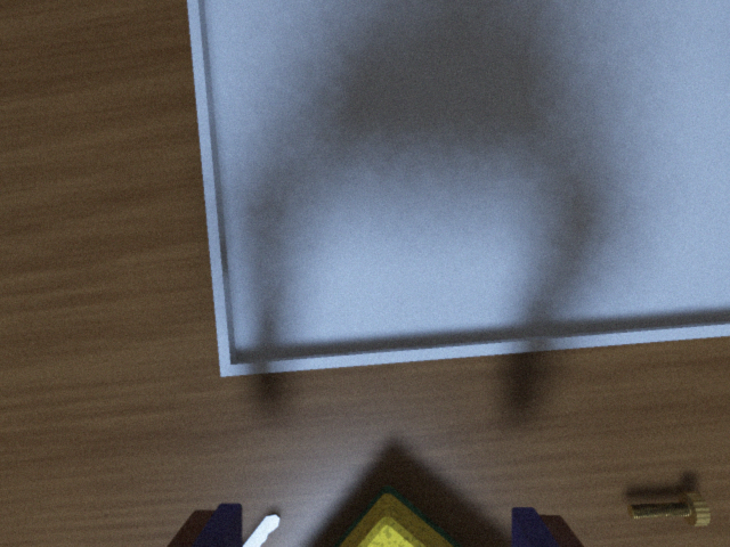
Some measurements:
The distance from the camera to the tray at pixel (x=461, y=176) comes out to 19.3 centimetres.
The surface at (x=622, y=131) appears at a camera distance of 18.9 centimetres.
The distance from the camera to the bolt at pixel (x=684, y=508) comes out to 18.3 centimetres.
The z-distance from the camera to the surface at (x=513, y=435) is 19.4 centimetres.
